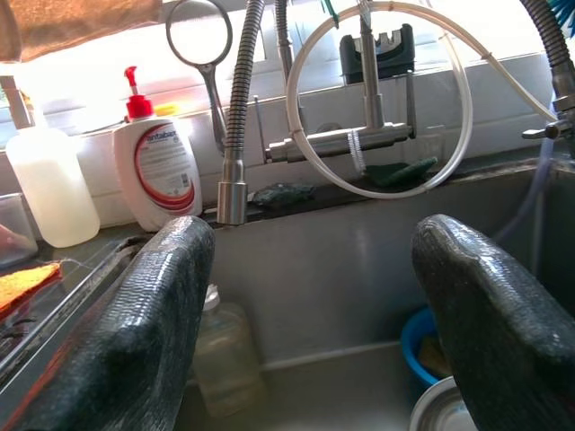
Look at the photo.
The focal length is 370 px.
Comparing the spot at pixel [187, 88] with the bottle at [225, 360], the object at greater depth is the spot at pixel [187, 88].
Comparing the spot at pixel [429, 382] with the spot at pixel [544, 337], the object at greater depth is the spot at pixel [429, 382].
From the bottle at [225, 360] to the spot at pixel [544, 337] it is 40.6 cm.
The camera is separated from the spot at pixel [345, 200] by 43.7 cm.
The straight-line distance between the spot at pixel [187, 88] and the spot at pixel [429, 382] is 47.4 cm.
Straight-line distance, the spot at pixel [21, 95] to the spot at pixel [301, 207]: 34.2 cm.
